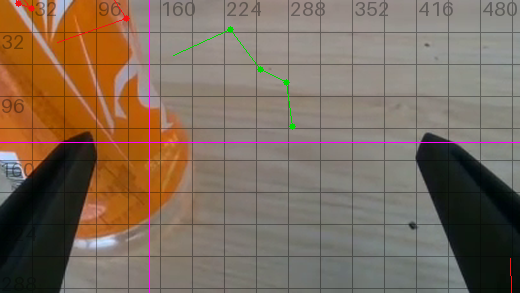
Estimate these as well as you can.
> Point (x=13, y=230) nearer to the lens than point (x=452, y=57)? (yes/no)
yes
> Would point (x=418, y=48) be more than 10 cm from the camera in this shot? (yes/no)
yes
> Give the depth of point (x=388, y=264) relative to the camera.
around 14.4 cm
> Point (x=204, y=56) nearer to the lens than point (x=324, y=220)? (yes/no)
no
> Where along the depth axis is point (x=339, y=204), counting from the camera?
around 16.5 cm
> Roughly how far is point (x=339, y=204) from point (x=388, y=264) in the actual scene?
around 3.0 cm
